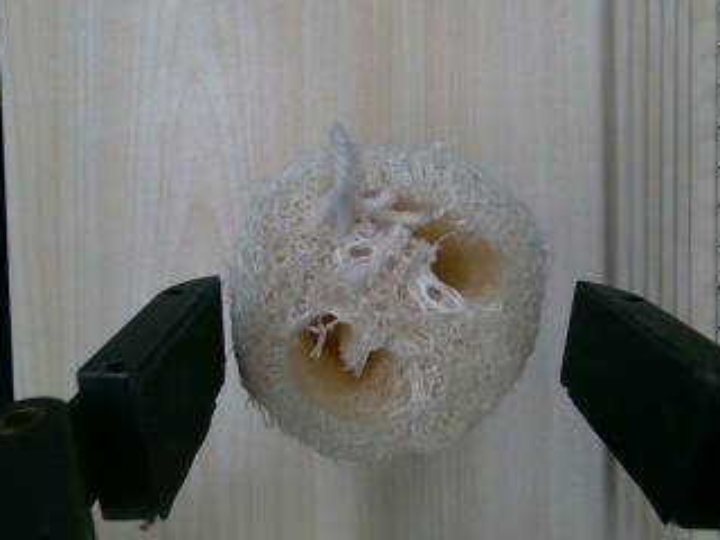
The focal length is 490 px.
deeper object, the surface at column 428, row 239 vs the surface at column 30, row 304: surface at column 30, row 304
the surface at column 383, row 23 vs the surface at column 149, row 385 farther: surface at column 383, row 23
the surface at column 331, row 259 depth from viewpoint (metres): 0.086
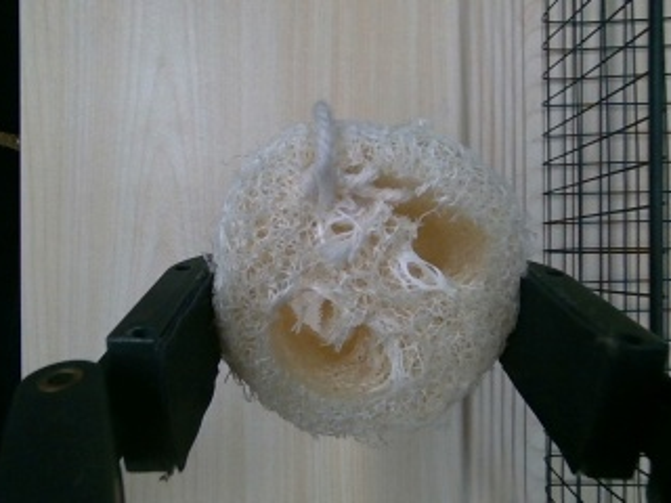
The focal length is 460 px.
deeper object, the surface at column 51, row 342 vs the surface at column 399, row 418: surface at column 51, row 342
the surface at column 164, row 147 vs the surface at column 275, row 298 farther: surface at column 164, row 147
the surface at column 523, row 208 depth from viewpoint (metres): 0.211
